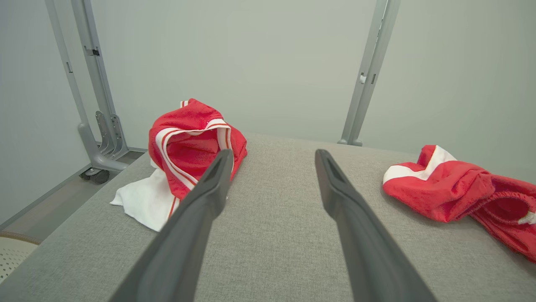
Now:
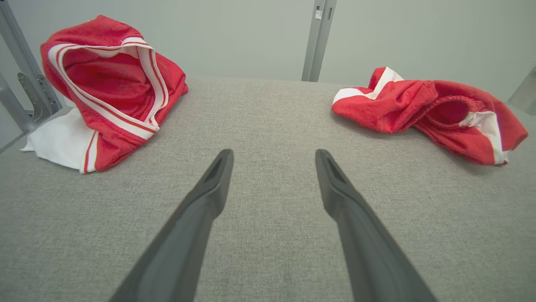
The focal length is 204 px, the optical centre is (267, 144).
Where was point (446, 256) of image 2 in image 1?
out of view
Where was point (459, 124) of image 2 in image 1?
[519, 222]
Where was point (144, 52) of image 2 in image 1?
[222, 129]
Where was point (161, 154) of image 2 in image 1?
[227, 224]
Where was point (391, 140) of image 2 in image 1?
[445, 229]
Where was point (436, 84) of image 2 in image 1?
[493, 178]
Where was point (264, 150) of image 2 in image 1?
[319, 230]
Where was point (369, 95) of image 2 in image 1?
[421, 174]
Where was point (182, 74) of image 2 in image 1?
[245, 141]
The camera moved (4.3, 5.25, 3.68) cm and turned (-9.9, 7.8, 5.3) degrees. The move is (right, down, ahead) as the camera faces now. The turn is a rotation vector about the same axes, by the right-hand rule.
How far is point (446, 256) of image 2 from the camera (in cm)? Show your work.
Match in image 1: out of view, so can't triangulate
Estimated depth ≈ 17.9 cm
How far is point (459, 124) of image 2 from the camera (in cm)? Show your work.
Match in image 1: (519, 222)
Lens distortion: too large to triangulate
Estimated depth ≈ 25.9 cm
